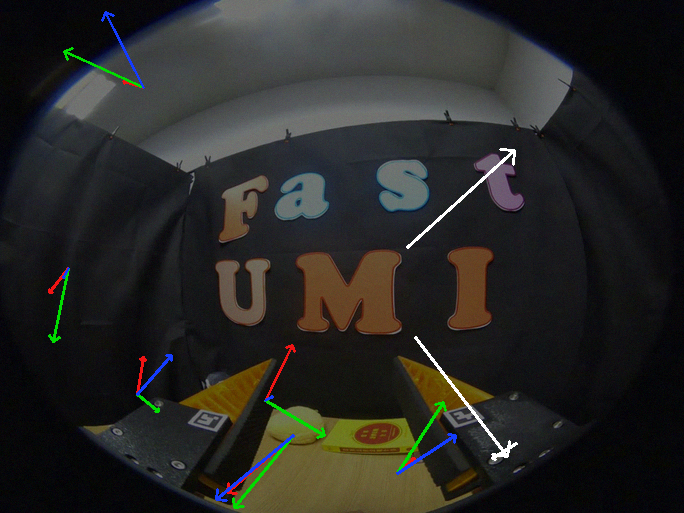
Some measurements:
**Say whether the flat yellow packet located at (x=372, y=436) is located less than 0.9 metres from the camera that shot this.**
Yes.

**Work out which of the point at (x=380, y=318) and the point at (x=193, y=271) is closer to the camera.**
point at (x=380, y=318)

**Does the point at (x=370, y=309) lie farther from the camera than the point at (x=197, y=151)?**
No.

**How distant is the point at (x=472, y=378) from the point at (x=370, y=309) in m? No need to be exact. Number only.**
0.46

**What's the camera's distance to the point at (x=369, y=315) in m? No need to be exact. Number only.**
0.72

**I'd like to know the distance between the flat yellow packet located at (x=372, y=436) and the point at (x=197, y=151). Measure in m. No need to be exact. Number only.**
2.51

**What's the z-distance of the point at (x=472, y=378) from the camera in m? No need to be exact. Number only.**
0.60

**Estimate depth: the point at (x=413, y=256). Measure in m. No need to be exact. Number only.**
0.73

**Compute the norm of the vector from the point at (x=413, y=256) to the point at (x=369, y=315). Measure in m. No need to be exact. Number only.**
0.26

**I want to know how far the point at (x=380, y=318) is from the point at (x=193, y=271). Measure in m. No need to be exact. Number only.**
0.95

